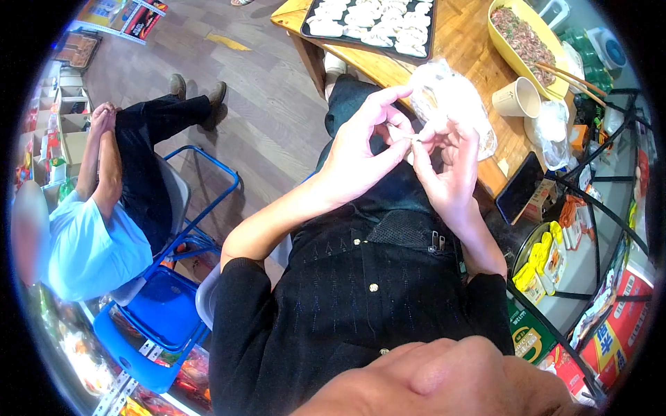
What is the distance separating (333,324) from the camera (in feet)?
0.716

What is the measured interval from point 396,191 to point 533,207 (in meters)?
0.905

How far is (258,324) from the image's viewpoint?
8.32 inches

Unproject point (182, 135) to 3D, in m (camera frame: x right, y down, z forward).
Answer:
(-0.911, -0.449, 0.948)

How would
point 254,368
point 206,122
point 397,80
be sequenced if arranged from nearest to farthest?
point 254,368 < point 397,80 < point 206,122

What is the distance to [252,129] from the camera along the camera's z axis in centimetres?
94.1

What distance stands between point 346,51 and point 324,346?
16.89 inches

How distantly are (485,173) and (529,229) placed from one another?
0.740m

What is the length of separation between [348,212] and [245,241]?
0.676 feet

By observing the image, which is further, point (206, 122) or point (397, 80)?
point (206, 122)

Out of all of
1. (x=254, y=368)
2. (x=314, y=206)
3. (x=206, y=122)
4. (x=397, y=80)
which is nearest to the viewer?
(x=254, y=368)

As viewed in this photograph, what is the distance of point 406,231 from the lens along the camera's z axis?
345 mm

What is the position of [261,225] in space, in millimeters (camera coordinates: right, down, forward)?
(-108, 19, 287)

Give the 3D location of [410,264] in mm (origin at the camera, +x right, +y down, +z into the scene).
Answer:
(104, 75, 287)

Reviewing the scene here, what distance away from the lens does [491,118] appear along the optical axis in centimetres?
30.3

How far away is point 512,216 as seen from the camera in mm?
344

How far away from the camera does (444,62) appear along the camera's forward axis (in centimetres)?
26.8

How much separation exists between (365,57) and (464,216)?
11.72 inches

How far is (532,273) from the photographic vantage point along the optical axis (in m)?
0.590

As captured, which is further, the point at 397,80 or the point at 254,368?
the point at 397,80

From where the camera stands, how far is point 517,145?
309mm

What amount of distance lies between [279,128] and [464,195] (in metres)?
0.929
